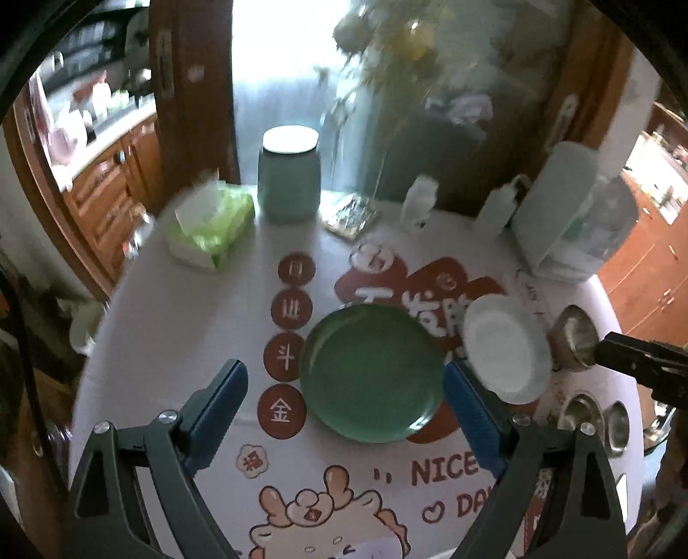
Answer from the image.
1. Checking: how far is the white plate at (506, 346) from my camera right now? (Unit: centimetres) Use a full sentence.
The white plate at (506, 346) lies at roughly 34.7 cm from the camera.
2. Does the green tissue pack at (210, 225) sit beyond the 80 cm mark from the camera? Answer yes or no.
No.
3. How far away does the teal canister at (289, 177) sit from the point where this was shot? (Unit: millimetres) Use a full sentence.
The teal canister at (289, 177) appears at a camera distance of 375 mm.
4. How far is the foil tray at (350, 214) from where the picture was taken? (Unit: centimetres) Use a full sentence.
The camera sees the foil tray at (350, 214) at a depth of 46.5 cm.
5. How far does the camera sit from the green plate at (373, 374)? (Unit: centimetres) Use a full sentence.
Measured from the camera, the green plate at (373, 374) is 30.6 cm away.
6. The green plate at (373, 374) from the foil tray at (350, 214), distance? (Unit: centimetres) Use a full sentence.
distance from the green plate at (373, 374) to the foil tray at (350, 214) is roughly 28.8 cm
